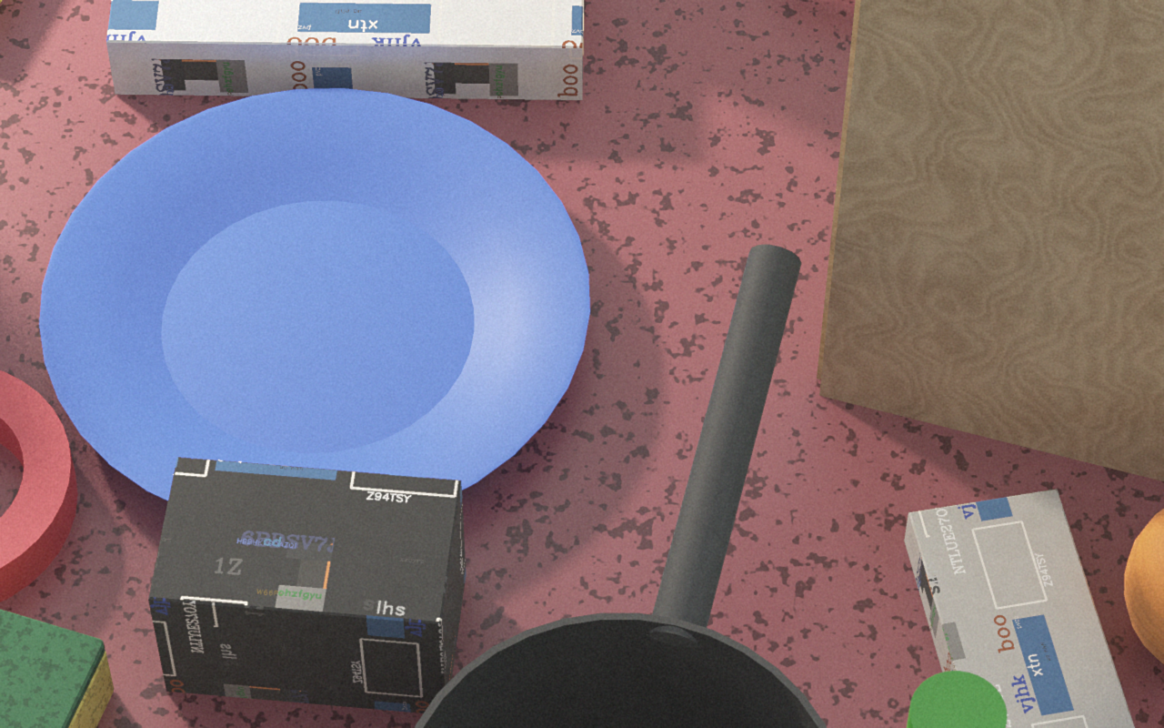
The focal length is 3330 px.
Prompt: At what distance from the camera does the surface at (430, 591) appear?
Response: Around 1.31 m

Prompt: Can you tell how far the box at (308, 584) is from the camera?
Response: Around 1.32 m

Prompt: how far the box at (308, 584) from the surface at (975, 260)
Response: Around 0.30 m

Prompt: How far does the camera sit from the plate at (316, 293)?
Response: Around 1.49 m

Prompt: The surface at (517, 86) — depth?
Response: Around 1.55 m

